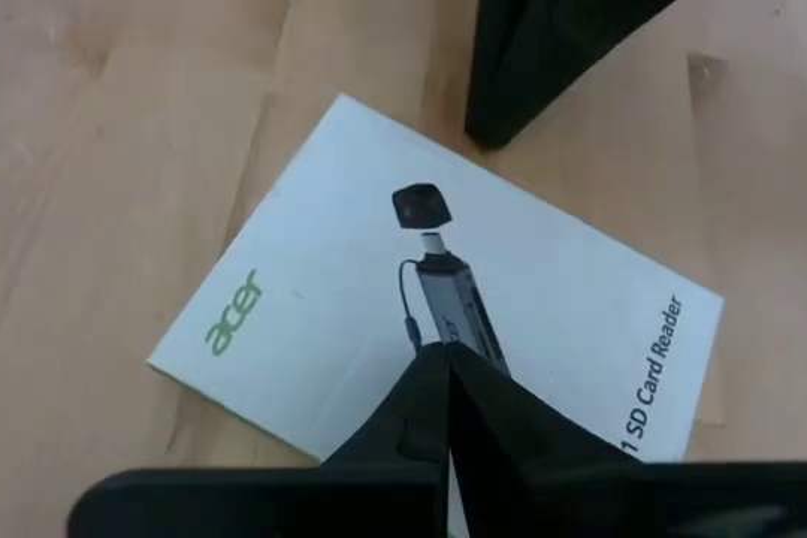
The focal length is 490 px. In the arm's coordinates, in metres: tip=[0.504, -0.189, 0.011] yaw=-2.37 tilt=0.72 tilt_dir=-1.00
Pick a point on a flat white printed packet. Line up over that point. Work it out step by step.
Flat white printed packet: at (347, 269)
Spot straight below the gripper: (432, 363)
Error right in the image ≈ -0.022 m
Error up in the image ≈ 0.021 m
Image right, in the arm's axes = (cos(yaw), sin(yaw)) = (cos(-2.37), sin(-2.37)) = (-0.717, -0.697)
Image up, in the arm's axes = (-sin(yaw), cos(yaw)) = (0.697, -0.717)
Move = error right * image right + error up * image up = -0.022 * (-0.717, -0.697) + 0.021 * (0.697, -0.717) = (0.030, 0.000) m
Goal = tip + move = (0.504, -0.189) + (0.030, 0.000) = (0.534, -0.189) m
Distance to move = sqrt(0.030^2 + 0.000^2) = 0.030 m
Already lined up (within 0.02 m)? 0.030 >= 0.02, so no
